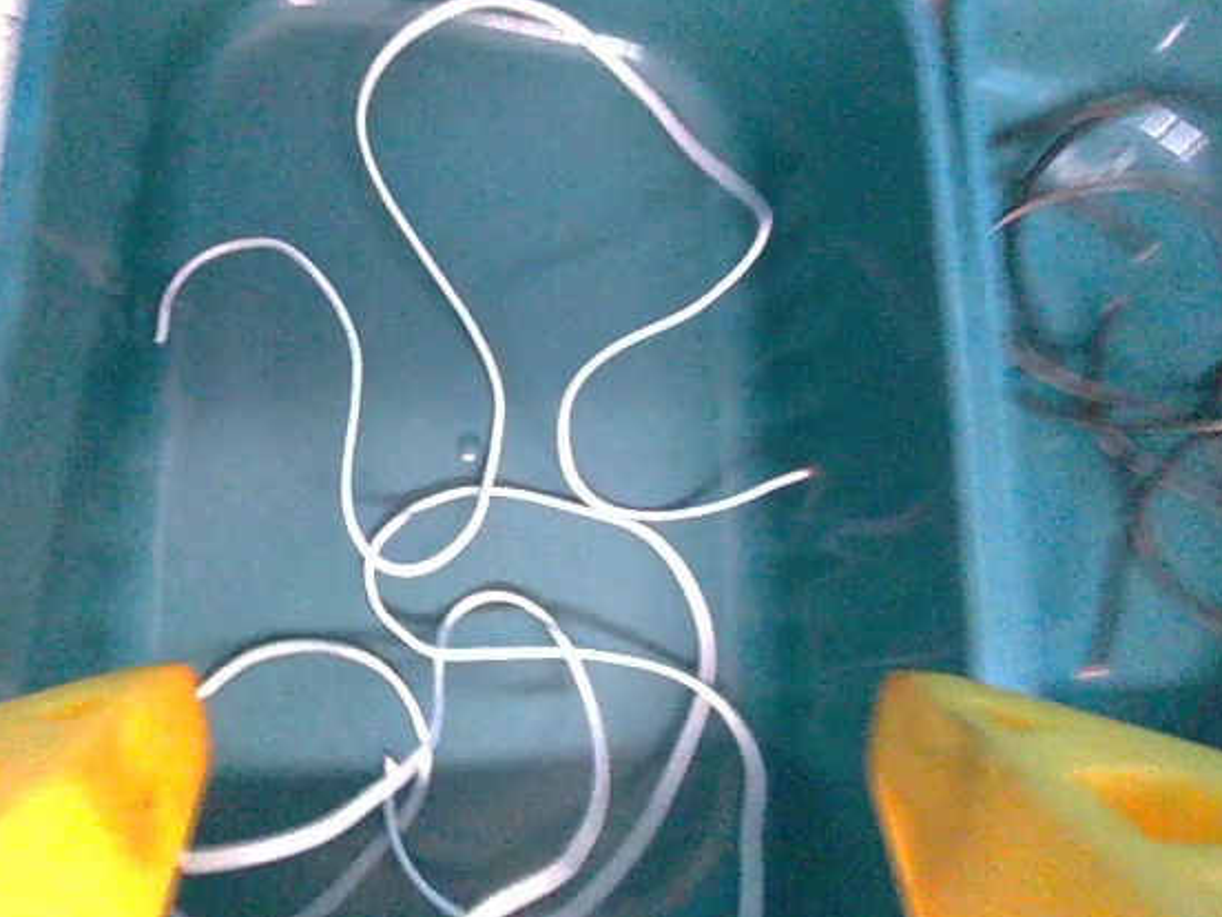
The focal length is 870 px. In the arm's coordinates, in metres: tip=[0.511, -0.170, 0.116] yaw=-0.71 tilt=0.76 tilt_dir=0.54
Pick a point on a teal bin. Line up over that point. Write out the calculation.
Teal bin: pixel (142, 499)
Going straight down, the gripper lands at: (408, 664)
Offset right in the image ≈ -0.055 m
Offset up in the image ≈ 0.032 m
Image right, in the arm's axes = (cos(yaw), sin(yaw)) = (cos(-0.71), sin(-0.71)) = (0.758, -0.652)
Image up, in the arm's axes = (-sin(yaw), cos(yaw)) = (0.652, 0.758)
Move = offset right · image right + offset up · image up = -0.055 · (0.758, -0.652) + 0.032 · (0.652, 0.758) = (-0.021, 0.060) m
Goal = tip + move = (0.511, -0.170) + (-0.021, 0.060) = (0.490, -0.110) m
Length of the move = √((-0.021)² + 0.060²) = 0.064 m
Lined up before the move (within 0.02 m)? 0.064 ≥ 0.02, so no
